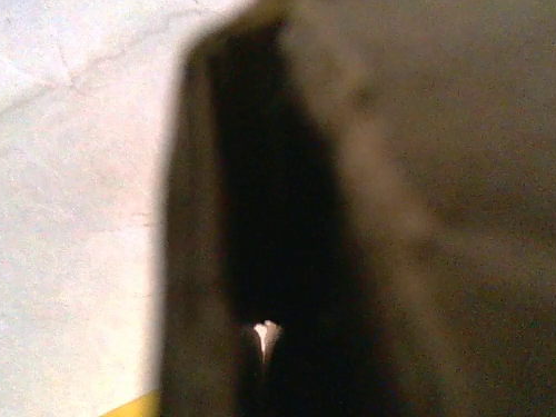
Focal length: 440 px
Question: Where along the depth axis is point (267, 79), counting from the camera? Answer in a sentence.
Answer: Point (267, 79) sits about 19.2 centimeters away.

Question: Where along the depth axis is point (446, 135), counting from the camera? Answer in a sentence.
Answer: Point (446, 135) sits about 18.9 centimeters away.

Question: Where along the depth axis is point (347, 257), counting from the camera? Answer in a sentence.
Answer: Point (347, 257) sits about 16.2 centimeters away.

